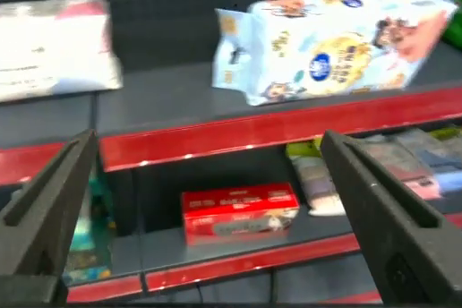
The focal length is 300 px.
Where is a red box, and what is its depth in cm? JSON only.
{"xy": [243, 213], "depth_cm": 59.5}
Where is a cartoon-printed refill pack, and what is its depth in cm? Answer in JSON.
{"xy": [309, 47], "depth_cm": 31.7}
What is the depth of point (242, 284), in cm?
96.9
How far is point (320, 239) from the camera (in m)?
0.682
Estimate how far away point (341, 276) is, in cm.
104.8
